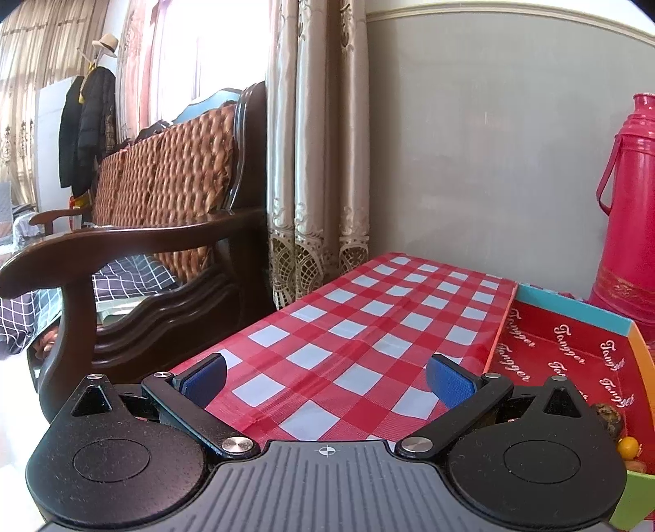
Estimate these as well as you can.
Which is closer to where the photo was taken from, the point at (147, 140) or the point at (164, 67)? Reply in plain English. The point at (147, 140) is closer.
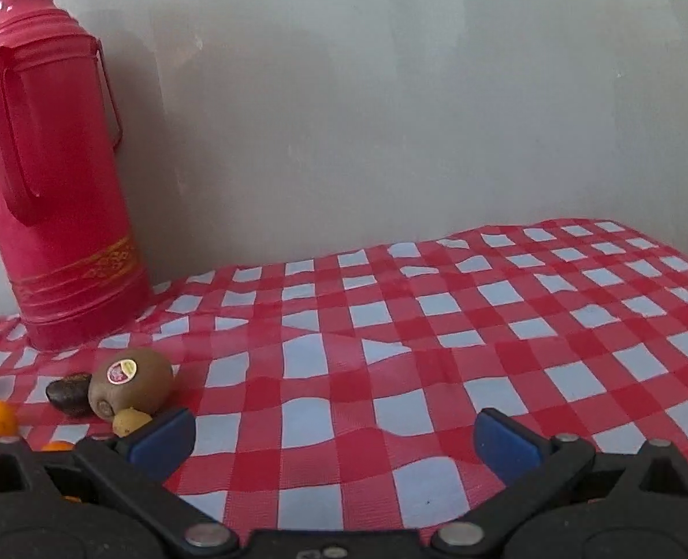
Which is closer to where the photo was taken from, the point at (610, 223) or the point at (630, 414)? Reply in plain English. The point at (630, 414) is closer.
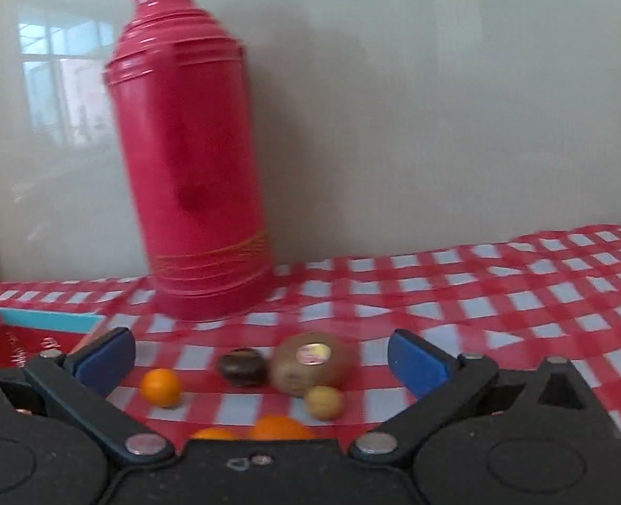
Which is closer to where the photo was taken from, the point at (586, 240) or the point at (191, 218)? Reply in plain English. The point at (191, 218) is closer.
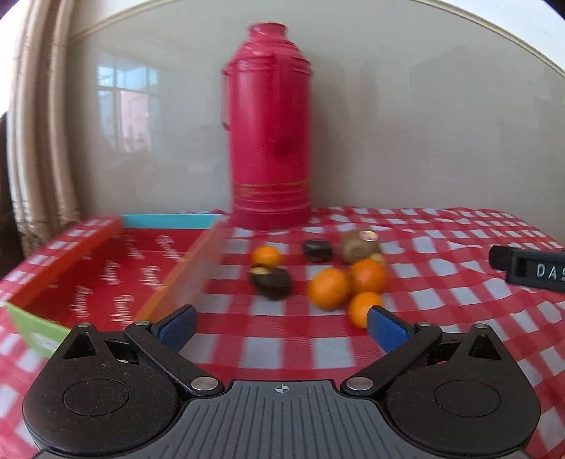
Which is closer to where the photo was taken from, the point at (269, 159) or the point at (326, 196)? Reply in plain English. The point at (269, 159) is closer.
